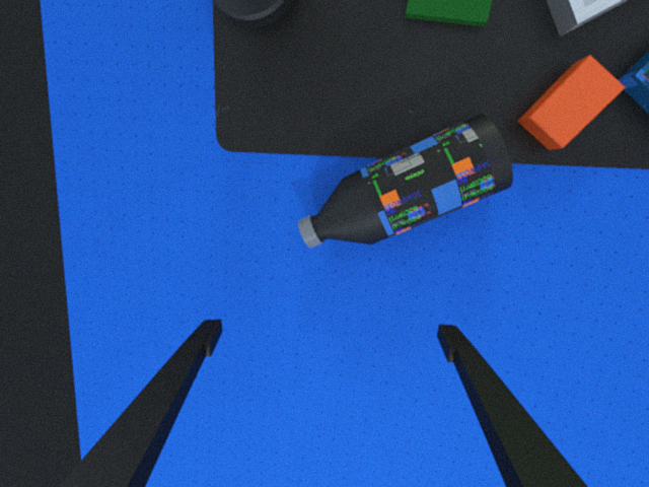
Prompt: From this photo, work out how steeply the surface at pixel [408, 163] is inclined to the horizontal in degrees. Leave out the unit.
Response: 40

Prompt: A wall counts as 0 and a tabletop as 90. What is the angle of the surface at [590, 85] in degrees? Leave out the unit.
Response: 90

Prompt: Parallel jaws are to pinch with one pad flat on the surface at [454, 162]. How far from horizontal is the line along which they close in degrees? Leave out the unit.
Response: 78

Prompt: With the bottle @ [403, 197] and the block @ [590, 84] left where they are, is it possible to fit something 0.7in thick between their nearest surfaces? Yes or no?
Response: yes

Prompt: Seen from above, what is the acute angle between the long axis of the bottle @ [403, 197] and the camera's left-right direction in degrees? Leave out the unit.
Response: 25

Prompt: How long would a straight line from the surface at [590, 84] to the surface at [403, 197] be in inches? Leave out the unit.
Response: 7.1

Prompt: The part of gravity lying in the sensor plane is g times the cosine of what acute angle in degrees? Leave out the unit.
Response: 75

